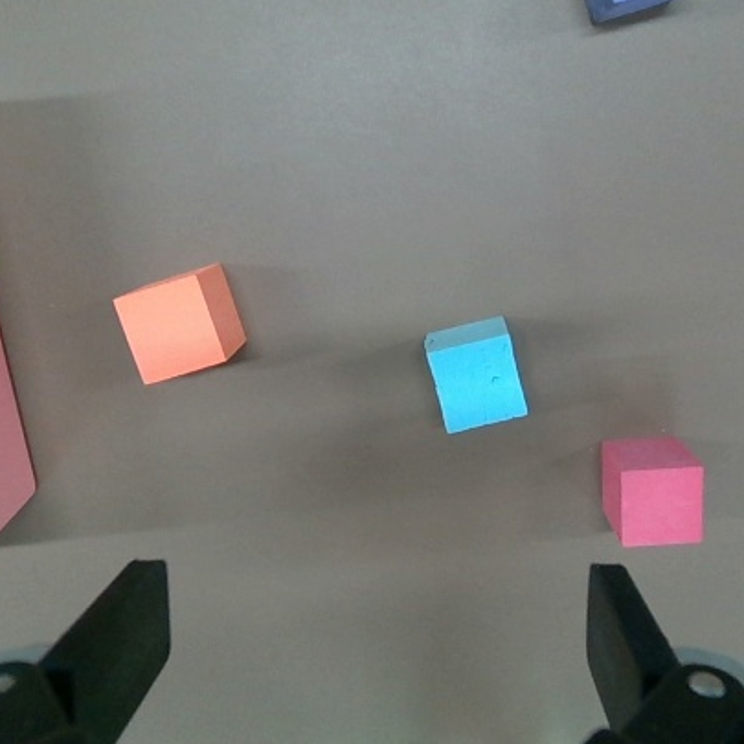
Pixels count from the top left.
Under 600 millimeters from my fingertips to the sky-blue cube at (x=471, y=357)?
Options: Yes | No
Yes
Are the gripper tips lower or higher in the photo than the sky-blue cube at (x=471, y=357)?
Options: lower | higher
lower
